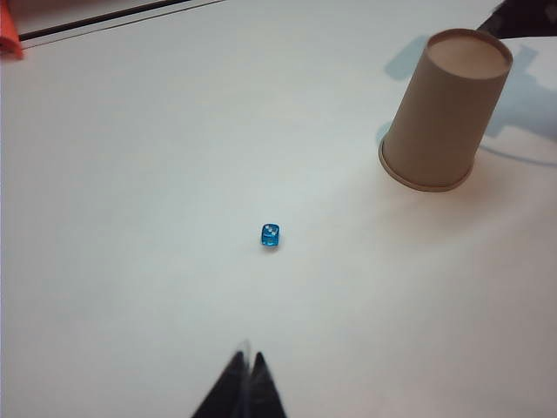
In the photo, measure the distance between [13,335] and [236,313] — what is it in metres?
0.133

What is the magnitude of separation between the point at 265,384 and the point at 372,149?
0.266 meters

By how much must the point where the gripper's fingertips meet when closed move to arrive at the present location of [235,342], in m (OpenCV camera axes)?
(-0.021, 0.041, 0.140)

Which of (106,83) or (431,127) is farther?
(106,83)

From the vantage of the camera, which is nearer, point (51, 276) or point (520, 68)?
point (51, 276)

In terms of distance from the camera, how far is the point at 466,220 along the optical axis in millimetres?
285

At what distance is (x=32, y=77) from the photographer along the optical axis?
374 millimetres

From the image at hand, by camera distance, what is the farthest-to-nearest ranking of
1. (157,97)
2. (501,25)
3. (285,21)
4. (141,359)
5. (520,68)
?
(285,21)
(520,68)
(157,97)
(501,25)
(141,359)

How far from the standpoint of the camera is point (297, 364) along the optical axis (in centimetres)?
22.8

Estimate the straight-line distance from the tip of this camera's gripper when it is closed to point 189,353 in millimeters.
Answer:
151

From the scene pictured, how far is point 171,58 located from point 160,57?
1.1cm

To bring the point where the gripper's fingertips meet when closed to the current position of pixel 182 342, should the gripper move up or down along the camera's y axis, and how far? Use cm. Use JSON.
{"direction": "down", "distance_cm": 4.1}

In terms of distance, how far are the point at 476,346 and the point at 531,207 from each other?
0.121m

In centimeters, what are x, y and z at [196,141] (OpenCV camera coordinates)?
(-7.4, -5.7, 32.8)

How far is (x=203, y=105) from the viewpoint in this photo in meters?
0.353

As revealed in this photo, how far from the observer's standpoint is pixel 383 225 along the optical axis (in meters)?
0.283

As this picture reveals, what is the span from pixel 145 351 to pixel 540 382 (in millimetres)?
226

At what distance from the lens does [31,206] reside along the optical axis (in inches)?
11.42

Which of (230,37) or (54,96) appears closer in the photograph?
(54,96)

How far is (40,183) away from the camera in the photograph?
0.302 metres

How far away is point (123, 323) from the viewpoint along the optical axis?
0.241 meters

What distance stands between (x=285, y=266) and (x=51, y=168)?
0.661ft

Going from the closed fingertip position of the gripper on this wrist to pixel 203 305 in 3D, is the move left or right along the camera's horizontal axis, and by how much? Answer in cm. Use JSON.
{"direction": "left", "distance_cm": 4.3}

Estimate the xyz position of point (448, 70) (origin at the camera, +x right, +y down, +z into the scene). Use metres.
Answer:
(0.096, -0.082, 0.235)

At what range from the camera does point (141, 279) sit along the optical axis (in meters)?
0.258

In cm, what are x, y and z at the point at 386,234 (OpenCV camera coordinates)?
(7.1, 1.7, 27.8)

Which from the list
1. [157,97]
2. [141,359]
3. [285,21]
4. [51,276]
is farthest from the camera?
[285,21]
